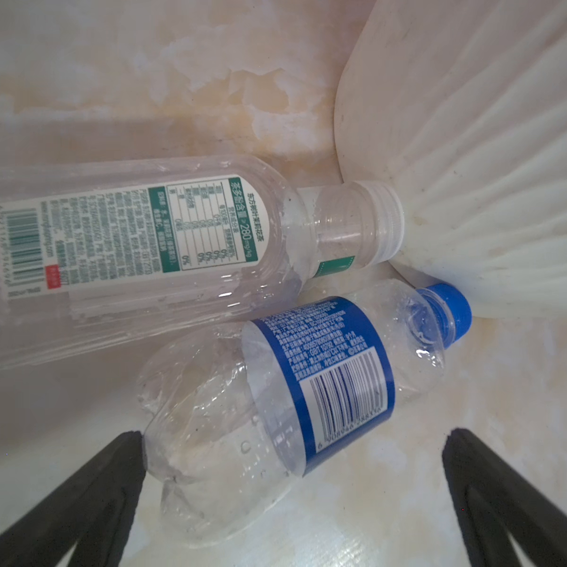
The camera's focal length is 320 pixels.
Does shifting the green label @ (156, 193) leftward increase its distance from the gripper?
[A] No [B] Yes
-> B
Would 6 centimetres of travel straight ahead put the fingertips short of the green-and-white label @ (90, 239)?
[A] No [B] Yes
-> A
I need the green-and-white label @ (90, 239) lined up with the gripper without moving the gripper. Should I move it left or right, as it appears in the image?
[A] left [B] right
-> B
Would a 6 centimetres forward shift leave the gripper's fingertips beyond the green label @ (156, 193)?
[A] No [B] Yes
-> B
